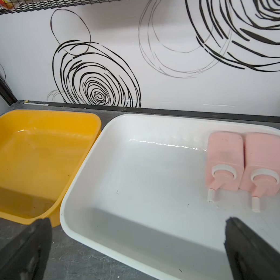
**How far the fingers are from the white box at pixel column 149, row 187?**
approx 10.8 inches

